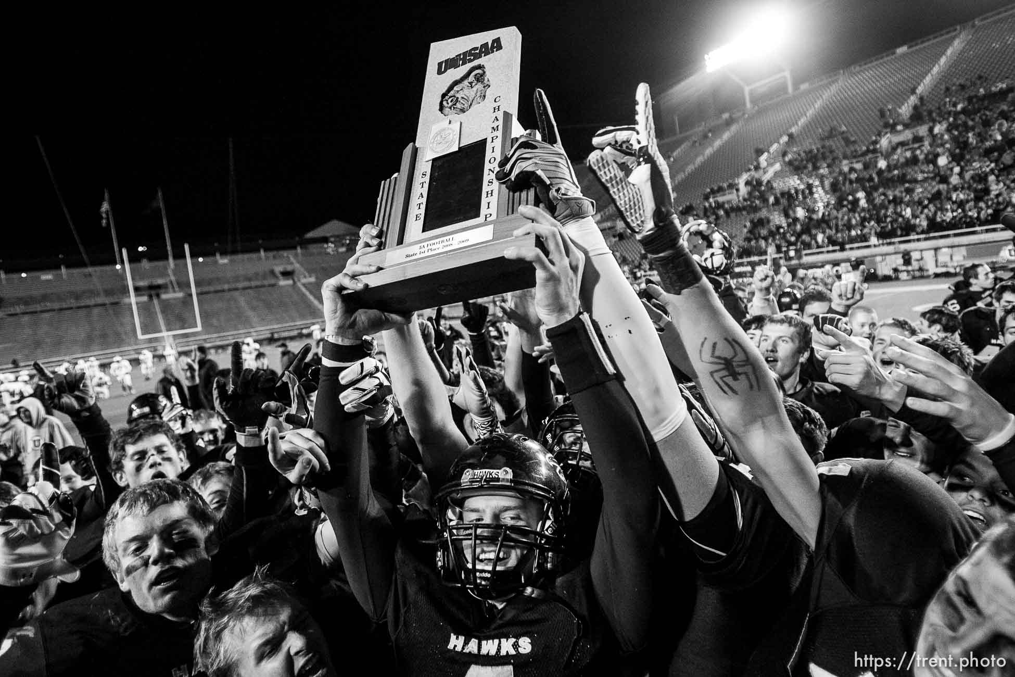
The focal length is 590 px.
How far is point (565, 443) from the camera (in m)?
2.225
